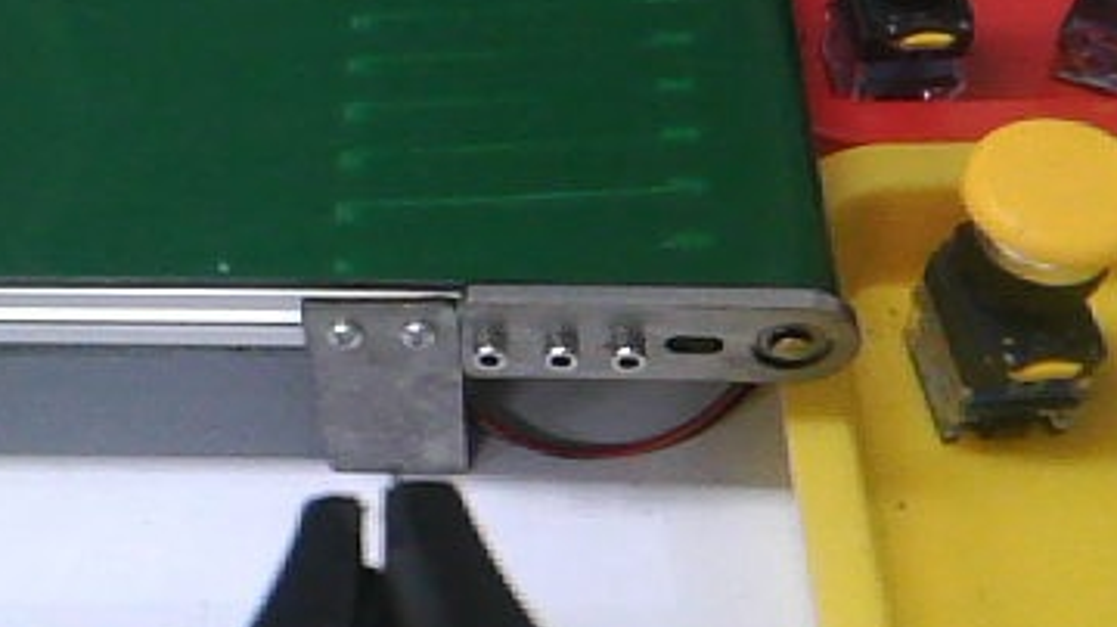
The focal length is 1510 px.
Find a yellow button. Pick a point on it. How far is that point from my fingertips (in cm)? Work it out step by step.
Where the fingertips would meet: at (397, 607), depth ≈ 11.7 cm
Yellow button: at (1056, 193), depth ≈ 30.6 cm
Forward = object depth - fingertip depth = 30.6 - 11.7 = 18.9 cm
Right of the fingertips ≈ 13.3 cm
Down from the fingertips ≈ -3.2 cm
Total distance = √(forward² + right² + down²) = √(18.9² + 13.3² + (-3.2)²) = 23.3 cm
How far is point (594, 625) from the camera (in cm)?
34.0
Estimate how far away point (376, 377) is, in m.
0.331
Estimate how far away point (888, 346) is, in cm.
37.6
